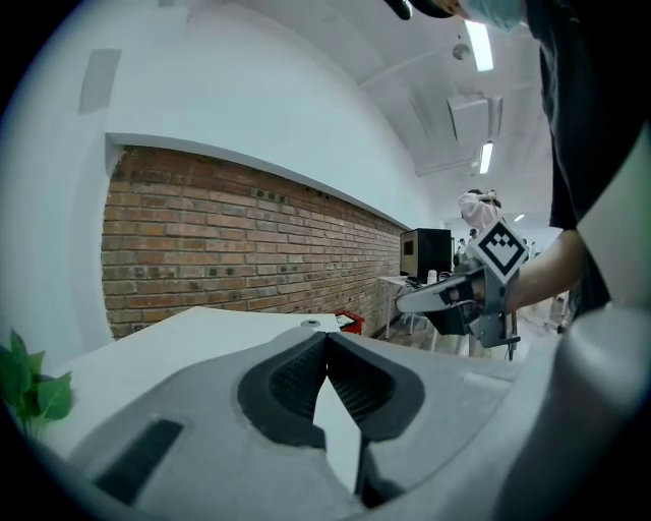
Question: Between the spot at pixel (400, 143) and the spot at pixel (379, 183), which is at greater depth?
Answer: spot at pixel (400, 143)

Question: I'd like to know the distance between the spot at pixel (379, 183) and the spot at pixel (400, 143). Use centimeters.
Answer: 161.9

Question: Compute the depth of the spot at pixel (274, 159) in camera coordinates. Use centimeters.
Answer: 66.4

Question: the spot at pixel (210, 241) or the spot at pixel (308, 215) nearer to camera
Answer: spot at pixel (210, 241)

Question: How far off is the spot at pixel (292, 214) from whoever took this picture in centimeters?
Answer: 90.5

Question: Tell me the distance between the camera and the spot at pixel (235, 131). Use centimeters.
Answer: 51.3

